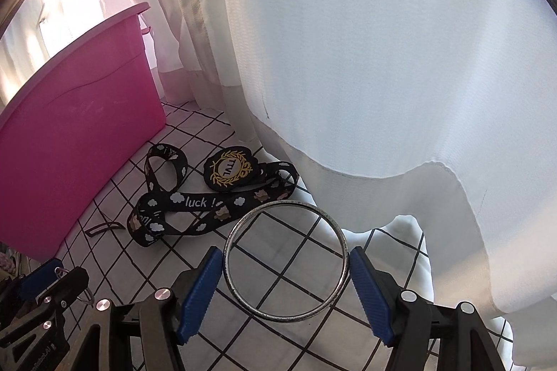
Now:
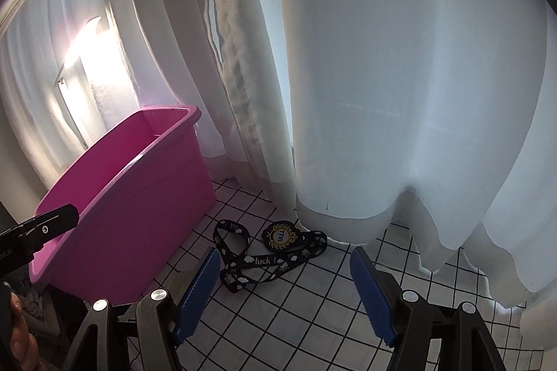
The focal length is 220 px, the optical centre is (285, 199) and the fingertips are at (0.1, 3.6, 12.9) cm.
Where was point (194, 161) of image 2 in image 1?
[133, 65]
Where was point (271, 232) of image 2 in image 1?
[218, 162]
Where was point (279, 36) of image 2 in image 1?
out of view
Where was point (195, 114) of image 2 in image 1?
[139, 5]
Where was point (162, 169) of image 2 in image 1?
[88, 71]
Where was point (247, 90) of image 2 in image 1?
out of view
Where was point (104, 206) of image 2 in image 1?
[11, 115]
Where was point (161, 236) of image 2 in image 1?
[84, 163]
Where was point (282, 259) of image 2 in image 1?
[224, 201]
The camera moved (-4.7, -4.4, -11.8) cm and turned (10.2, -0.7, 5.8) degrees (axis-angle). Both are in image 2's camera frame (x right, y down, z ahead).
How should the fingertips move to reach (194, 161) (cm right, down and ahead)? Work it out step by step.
Same point in image 1: (133, 65)
Lens distortion: too large to triangulate
Depth: about 31.7 cm
Right of the camera: about -14.3 cm
Down from the camera: about -5.9 cm
Offset = (right, down, depth) - fingertips = (-14.3, -5.9, 31.7) - (0.1, 3.6, 12.9) = (-14.4, -9.5, 18.8) cm
Between the fingers? no
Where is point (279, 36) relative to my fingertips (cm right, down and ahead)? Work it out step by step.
Same point in image 1: out of view, so can't triangulate
Depth: about 18.0 cm
Right of the camera: about -0.6 cm
Down from the camera: about -16.7 cm
Offset = (right, down, depth) - fingertips = (-0.6, -16.7, 18.0) - (0.1, 3.6, 12.9) = (-0.7, -20.3, 5.1) cm
Between the fingers? no
